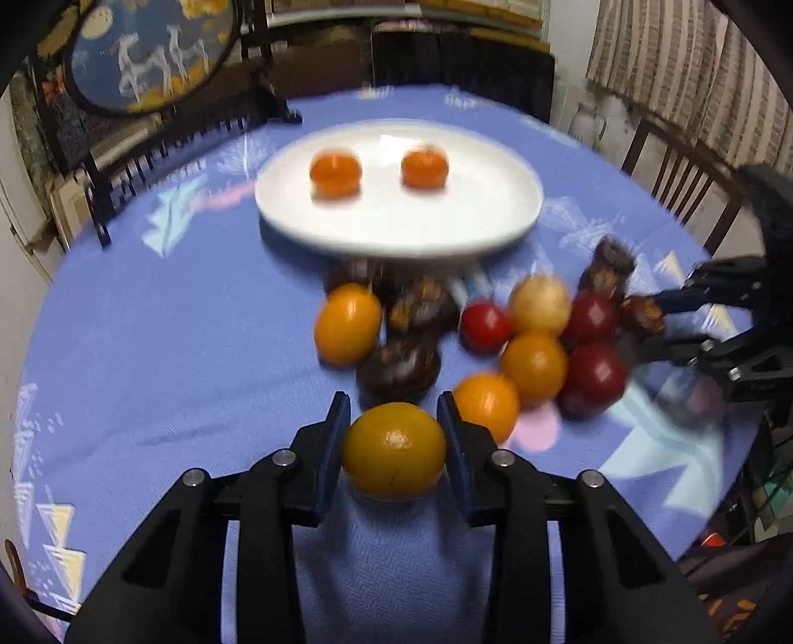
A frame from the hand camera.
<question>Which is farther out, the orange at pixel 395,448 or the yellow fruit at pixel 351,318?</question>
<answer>yellow fruit</answer>
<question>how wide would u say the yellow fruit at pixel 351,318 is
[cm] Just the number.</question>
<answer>3.1</answer>
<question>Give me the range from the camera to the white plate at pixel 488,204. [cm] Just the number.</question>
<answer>25.2</answer>
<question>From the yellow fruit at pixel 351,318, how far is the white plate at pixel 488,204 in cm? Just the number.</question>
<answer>18.4</answer>
